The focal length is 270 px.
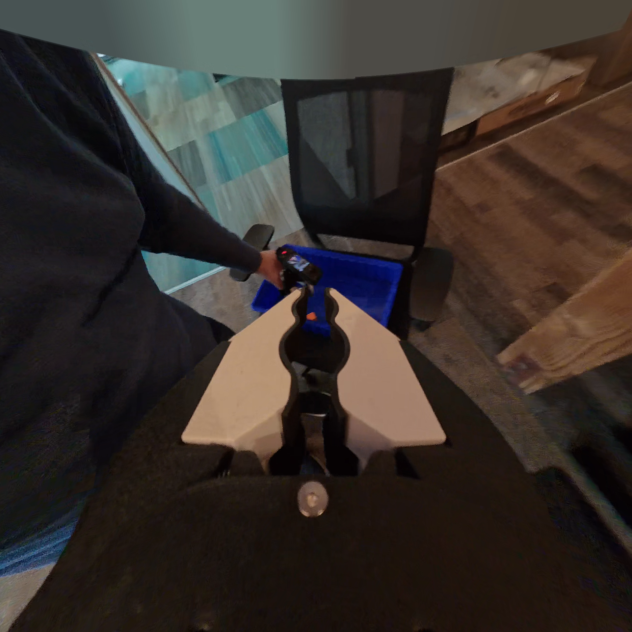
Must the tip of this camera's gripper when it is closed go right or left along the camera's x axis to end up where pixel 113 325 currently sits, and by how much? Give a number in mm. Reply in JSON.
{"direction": "left", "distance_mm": 180}

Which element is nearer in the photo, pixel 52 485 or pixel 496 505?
pixel 496 505

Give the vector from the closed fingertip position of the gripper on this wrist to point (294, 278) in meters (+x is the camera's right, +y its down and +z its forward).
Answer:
(-0.056, -0.084, 0.546)

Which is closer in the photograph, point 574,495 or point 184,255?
point 184,255

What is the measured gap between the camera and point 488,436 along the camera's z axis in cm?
6.5

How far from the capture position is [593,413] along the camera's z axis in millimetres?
1036

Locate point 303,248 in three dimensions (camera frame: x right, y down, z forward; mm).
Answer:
(-43, -233, 914)

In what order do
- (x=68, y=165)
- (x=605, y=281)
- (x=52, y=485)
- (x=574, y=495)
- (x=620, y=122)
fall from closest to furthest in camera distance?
1. (x=52, y=485)
2. (x=68, y=165)
3. (x=605, y=281)
4. (x=574, y=495)
5. (x=620, y=122)

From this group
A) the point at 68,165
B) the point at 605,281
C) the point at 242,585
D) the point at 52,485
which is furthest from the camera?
the point at 605,281

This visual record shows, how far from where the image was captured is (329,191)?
901 mm

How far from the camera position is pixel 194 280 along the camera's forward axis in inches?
70.75

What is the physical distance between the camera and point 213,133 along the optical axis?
8.755ft

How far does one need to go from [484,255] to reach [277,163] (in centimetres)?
174.0

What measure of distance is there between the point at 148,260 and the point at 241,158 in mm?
1217

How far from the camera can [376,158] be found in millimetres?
788

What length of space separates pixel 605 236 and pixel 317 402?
1671 mm

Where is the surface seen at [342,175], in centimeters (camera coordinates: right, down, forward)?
(8.6, -45.2, 85.2)

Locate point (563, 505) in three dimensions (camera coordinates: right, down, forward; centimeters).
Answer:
(87.2, 66.6, 93.4)

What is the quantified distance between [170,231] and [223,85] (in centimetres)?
383.2

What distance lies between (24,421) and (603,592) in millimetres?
1491

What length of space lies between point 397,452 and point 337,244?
1715mm

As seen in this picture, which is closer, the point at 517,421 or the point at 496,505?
the point at 496,505

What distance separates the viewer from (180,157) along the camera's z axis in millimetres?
2590

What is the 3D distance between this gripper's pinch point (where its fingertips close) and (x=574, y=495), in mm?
1372

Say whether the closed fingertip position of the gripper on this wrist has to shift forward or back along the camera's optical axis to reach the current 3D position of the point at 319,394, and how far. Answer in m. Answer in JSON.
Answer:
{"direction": "forward", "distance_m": 1.078}

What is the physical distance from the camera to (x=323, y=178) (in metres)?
0.878

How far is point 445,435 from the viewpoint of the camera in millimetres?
65
